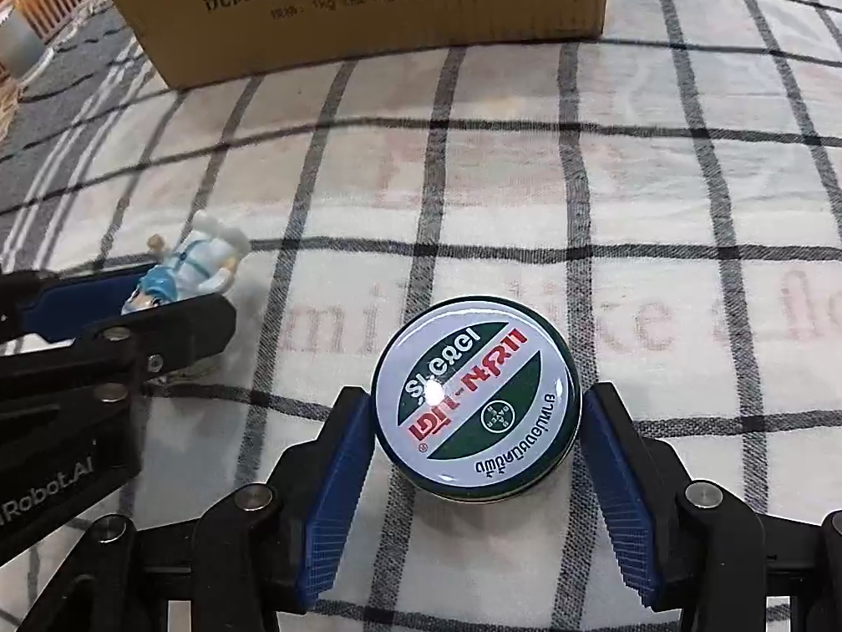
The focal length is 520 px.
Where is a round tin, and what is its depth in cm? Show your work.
Position in the image: (478, 409)
Opposite edges: (371, 406), (580, 391)
Apparent size = √((580 - 371)² + (406 - 391)²) = 210 px
Physical size ≈ 4.5 cm
Distance from the camera = focal length × physical size / apparent size = 520 × 4.5 / 210 = 11.1 cm
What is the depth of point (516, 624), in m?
0.114
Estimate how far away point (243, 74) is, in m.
0.236
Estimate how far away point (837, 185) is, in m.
0.167
